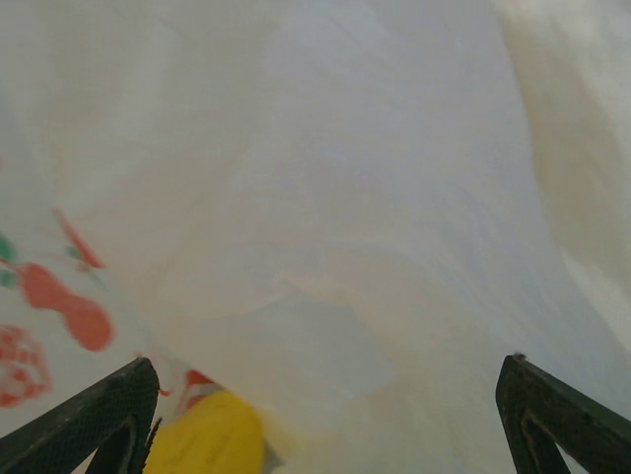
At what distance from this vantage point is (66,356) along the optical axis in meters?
0.252

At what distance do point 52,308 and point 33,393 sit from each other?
59 mm

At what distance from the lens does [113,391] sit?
0.077m

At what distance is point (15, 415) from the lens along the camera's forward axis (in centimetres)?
22.4

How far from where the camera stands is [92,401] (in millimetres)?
72

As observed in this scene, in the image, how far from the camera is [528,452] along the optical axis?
0.081 metres

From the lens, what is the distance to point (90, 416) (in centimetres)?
6.9

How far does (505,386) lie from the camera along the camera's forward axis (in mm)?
92

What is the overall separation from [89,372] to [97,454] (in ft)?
0.663

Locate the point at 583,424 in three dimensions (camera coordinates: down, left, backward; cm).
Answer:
(3.2, -4.5, -6.5)

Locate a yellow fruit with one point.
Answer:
(212, 439)

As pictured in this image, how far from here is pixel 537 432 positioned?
8.0 cm

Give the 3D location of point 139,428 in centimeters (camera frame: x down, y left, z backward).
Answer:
(4.3, 4.1, -8.7)
